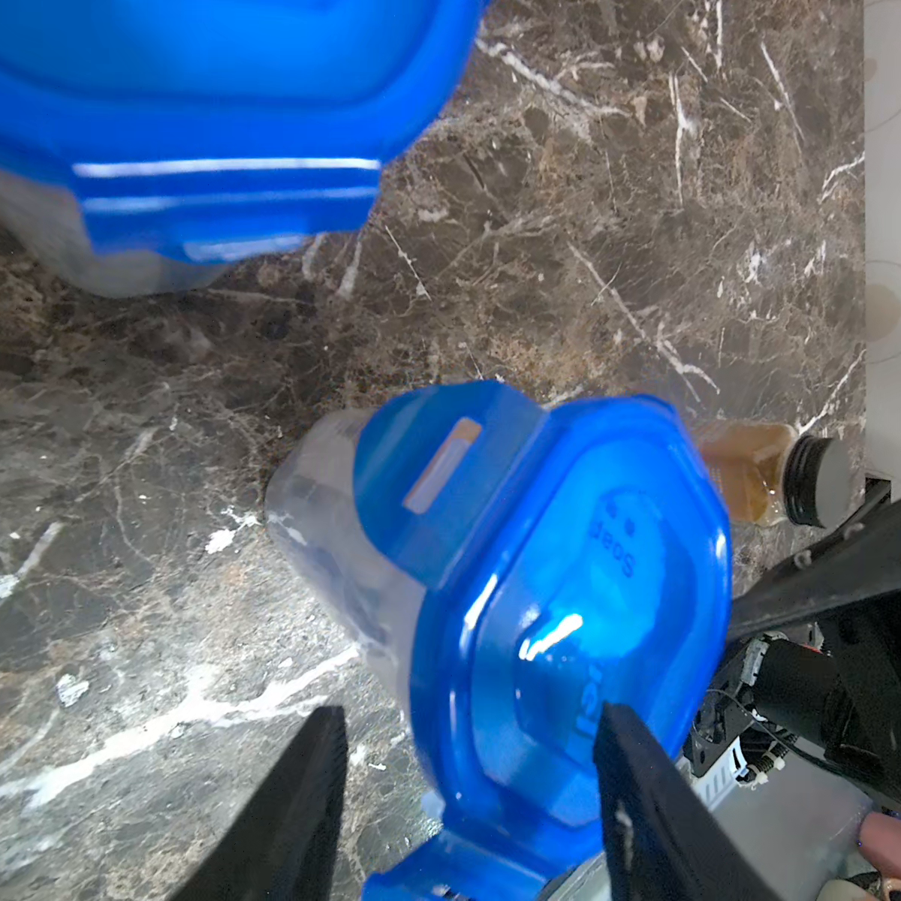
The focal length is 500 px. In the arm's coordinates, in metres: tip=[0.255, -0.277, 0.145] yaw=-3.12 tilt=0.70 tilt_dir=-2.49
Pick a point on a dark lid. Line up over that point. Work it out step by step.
Dark lid: pixel (823, 483)
Going straight down, the gripper lands at: (468, 735)
Offset right in the image ≈ 0.223 m
Offset up in the image ≈ 0.022 m
Image right, in the arm's axes = (cos(yaw), sin(yaw)) = (cos(-3.12), sin(-3.12)) = (-1.000, -0.022)
Image up, in the arm's axes = (-sin(yaw), cos(yaw)) = (0.022, -1.000)
Move = offset right · image right + offset up · image up = 0.223 · (-1.000, -0.022) + 0.022 · (0.022, -1.000) = (-0.223, -0.027) m
Goal = tip + move = (0.255, -0.277) + (-0.223, -0.027) = (0.032, -0.304) m
Distance to move = √((-0.223)² + (-0.027)²) = 0.225 m
Lined up already (within 0.02 m)? 0.225 ≥ 0.02, so no
